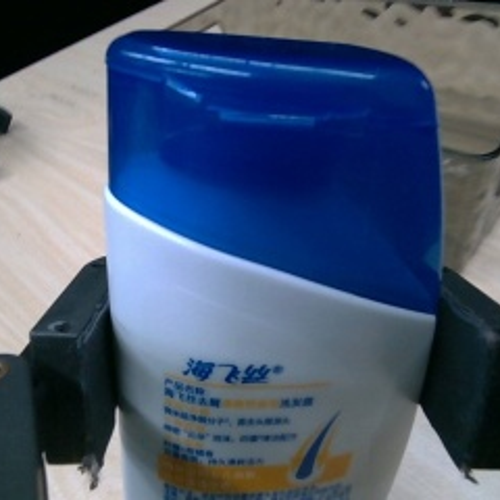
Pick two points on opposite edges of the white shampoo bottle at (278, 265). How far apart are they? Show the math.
True size: about 5.4 cm
Edge pixels: (107, 265), (440, 265)
Size in pixels = 440 - 107 = 333 px
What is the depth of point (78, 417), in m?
0.07
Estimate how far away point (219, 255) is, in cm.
6.4
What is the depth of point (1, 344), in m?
0.26
